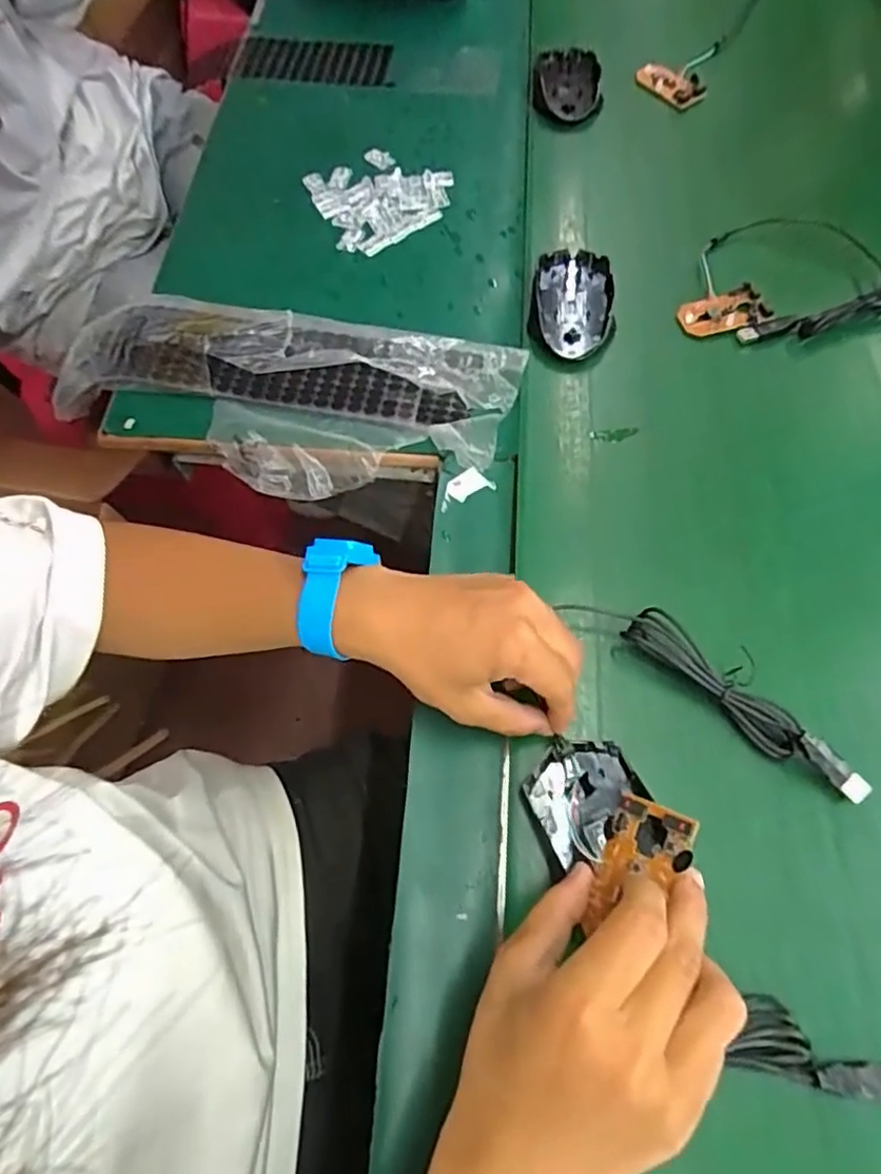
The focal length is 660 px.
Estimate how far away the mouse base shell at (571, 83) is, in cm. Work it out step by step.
Edge pixels: (568, 48), (568, 127)
True size ≈ 7.9 cm
Size in pixels = 127 - 48 = 79 px
Depth = focal length × true size / size in pixels = 660 × 7.9 / 79 = 66.0 cm
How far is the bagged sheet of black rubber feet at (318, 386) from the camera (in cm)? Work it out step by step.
Edge pixels: (59, 369), (498, 439)
True size ≈ 32.6 cm
Size in pixels = √((498 - 59)² + (439 - 369)²) = 445 px
Depth = focal length × true size / size in pixels = 660 × 32.6 / 445 = 48.4 cm
